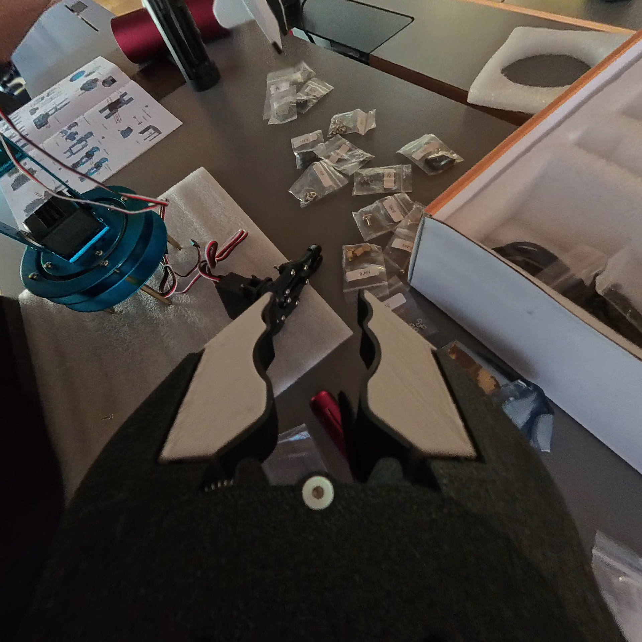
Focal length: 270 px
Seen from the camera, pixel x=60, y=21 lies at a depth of 82.3 in.
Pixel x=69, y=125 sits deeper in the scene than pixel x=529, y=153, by 11.4 in.
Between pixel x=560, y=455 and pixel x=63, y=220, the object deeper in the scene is pixel x=63, y=220.
